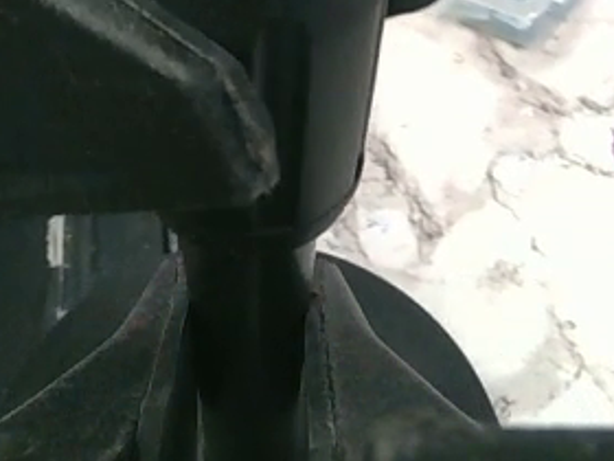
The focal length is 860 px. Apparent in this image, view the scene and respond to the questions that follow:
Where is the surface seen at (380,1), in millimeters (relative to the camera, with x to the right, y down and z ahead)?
(7, -21, 77)

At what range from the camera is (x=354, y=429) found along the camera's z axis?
0.080m

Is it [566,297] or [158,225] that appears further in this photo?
[158,225]

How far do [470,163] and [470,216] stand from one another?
2.9cm

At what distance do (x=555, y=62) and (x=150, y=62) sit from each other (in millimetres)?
394

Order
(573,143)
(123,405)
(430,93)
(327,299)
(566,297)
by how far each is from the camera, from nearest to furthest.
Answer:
(123,405) → (327,299) → (566,297) → (573,143) → (430,93)

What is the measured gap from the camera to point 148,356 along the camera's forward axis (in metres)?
0.101

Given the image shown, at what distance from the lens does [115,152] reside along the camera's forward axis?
73mm

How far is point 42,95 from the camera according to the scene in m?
0.072

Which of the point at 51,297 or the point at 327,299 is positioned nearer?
the point at 327,299

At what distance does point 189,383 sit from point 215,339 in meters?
0.014

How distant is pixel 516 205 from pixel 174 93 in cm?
35.2

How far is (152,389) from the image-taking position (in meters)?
0.092

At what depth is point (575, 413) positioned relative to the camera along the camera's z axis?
1.148 feet

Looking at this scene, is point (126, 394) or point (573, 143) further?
point (573, 143)

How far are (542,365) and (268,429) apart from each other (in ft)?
0.861

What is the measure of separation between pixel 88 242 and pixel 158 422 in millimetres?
411

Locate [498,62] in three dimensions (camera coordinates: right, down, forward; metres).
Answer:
(0.099, -0.087, 0.439)

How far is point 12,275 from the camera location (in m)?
0.490

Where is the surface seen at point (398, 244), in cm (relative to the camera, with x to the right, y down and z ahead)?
(4.3, 0.6, 41.3)

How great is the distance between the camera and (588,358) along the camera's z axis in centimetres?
35.7

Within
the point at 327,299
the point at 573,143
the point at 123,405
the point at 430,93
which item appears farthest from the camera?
the point at 430,93

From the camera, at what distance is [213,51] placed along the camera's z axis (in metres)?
0.065
